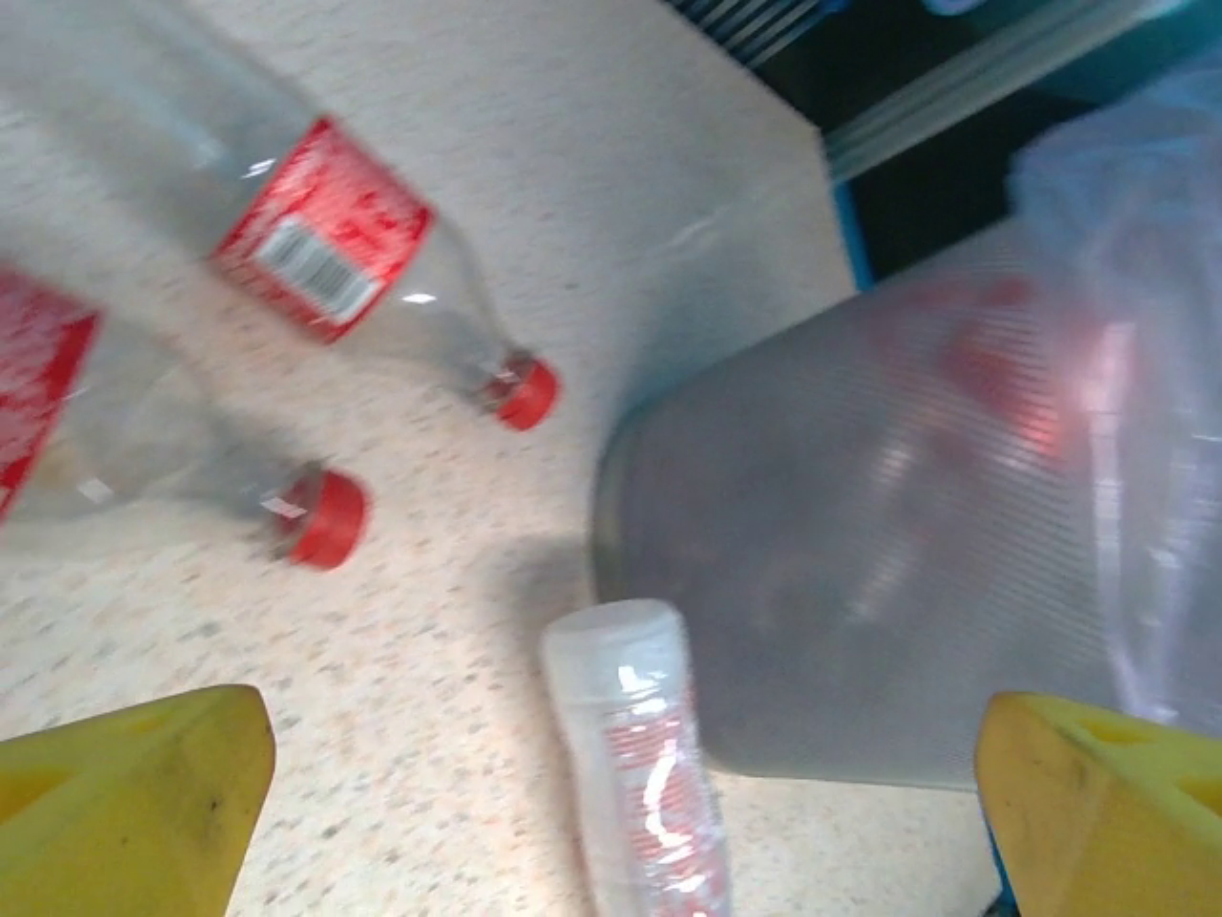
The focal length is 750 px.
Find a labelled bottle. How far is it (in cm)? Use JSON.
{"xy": [218, 148], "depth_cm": 21.4}
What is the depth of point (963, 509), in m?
0.24
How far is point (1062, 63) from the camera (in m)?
0.65
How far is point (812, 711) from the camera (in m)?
0.30
